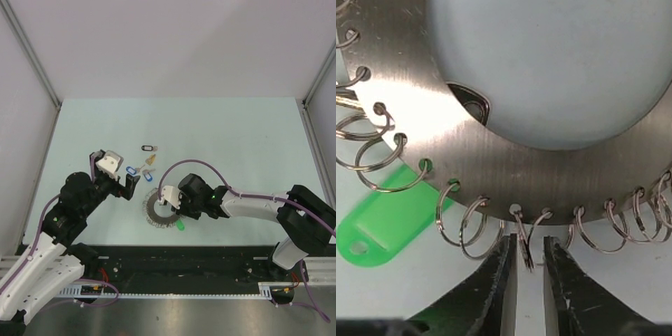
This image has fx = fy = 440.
Operator: Quick one: how much further out is pixel (459, 75) than pixel (509, 305)? A rough figure will do. Spell it out.
Robot: One inch.
Operator: Quick one: how much further out is pixel (659, 322) than pixel (584, 43)? A rough figure will do. Spell it out.
Robot: One inch.
Operator: Would you say pixel (555, 174) sits under 7.5 inches away from the camera? Write 1 for yes and 0 for no.
Robot: 1
Operator: depth of pixel (660, 93)
A rough figure will do. Spell it out.
Robot: Six inches.
Operator: Next, the distance between pixel (555, 174) and pixel (659, 322). A rough figure will do. Spell it out.
Robot: Three inches.
Operator: what is distance of pixel (509, 64) to the camera
A rough figure will do. Spell it out.
Robot: Six inches.
